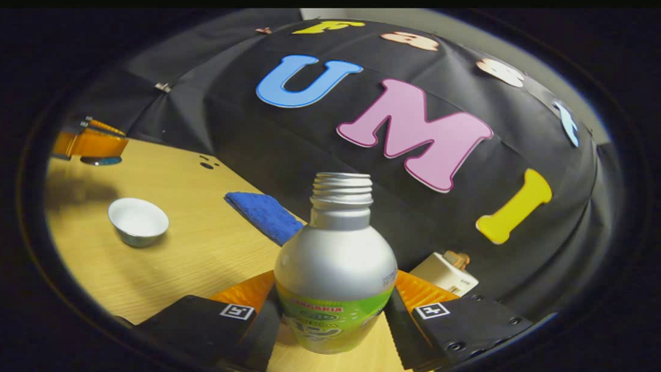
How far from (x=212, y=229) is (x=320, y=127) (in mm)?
412

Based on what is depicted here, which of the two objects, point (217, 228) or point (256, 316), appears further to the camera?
point (217, 228)

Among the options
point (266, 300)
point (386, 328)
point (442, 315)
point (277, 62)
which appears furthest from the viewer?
point (277, 62)

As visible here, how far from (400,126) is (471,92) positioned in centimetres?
29.0

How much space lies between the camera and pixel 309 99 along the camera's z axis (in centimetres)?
51.4

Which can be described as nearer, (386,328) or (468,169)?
(386,328)

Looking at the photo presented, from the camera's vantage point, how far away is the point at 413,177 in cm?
48.1

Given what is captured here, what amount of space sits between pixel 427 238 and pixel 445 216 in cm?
9.2

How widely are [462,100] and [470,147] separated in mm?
163

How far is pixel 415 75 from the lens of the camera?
43.7 cm

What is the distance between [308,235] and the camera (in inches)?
3.54

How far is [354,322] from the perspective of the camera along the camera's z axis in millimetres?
75

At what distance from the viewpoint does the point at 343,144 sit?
52.0cm

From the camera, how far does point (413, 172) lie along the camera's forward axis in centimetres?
47.8

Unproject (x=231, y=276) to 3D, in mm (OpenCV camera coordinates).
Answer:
(-138, 139, 211)

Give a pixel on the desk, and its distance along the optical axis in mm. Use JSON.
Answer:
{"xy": [187, 260], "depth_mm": 181}

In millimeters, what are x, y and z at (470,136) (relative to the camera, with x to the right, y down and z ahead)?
(390, -167, 416)

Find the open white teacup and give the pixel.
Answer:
[138, 221]

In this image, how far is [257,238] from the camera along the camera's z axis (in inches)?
13.56
